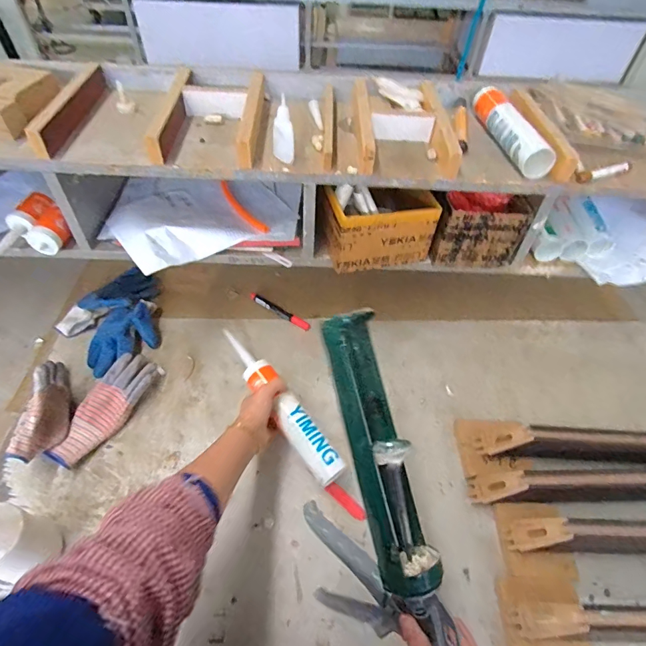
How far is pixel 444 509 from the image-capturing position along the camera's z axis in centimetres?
61.5

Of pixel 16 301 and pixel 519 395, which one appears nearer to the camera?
pixel 519 395

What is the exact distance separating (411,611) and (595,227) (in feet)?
2.28

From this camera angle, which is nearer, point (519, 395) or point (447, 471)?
point (447, 471)

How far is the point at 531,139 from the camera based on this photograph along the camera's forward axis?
1.964ft

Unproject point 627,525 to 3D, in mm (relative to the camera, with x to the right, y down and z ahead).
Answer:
(404, 269, 547)

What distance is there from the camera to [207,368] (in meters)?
0.76

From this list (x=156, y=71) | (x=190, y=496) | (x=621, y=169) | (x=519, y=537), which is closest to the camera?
(x=190, y=496)

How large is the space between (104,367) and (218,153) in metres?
0.41

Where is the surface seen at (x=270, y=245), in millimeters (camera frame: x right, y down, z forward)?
(-91, -133, 706)

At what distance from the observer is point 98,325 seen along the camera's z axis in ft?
2.63

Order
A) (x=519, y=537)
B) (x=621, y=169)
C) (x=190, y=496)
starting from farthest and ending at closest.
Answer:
(x=621, y=169) → (x=519, y=537) → (x=190, y=496)

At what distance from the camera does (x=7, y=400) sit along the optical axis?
0.72m

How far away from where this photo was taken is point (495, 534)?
0.58 meters

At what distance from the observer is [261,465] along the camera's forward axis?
2.117 feet

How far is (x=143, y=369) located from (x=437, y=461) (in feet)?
1.68

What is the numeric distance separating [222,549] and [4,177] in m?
0.79

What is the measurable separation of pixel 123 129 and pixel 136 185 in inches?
6.65

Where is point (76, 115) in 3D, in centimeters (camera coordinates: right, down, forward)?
(-37.2, -31.2, 62.0)

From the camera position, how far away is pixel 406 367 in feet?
2.52

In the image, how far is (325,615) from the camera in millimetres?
529

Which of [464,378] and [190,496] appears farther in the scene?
[464,378]

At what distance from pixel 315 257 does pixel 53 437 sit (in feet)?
1.65
